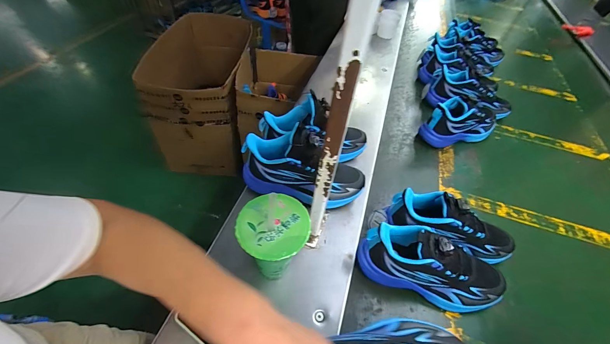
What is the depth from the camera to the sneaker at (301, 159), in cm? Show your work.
Edge pixels: (241, 150), (365, 178)
Actual span across the view ≈ 23.0 cm
Apparent span = √((365 - 241)² + (178 - 150)²) = 127 px
Focal length ≈ 270 px
Depth = focal length · actual span / apparent span = 270 · 23.0 / 127 = 48.9 cm
